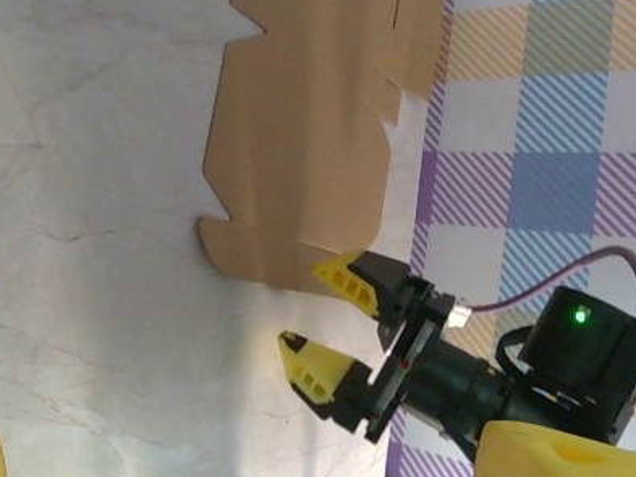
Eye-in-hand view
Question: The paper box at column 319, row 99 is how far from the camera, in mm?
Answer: The depth is 527 millimetres.

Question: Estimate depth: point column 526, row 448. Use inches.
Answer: The depth is 3.3 inches.

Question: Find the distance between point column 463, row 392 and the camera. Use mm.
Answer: 422 millimetres from the camera.

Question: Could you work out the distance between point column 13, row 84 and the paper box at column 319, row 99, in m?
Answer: Best guess: 0.283 metres.

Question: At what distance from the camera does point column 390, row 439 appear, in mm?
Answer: 779 millimetres.

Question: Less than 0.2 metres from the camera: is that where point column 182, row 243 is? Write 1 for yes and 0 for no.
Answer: 0

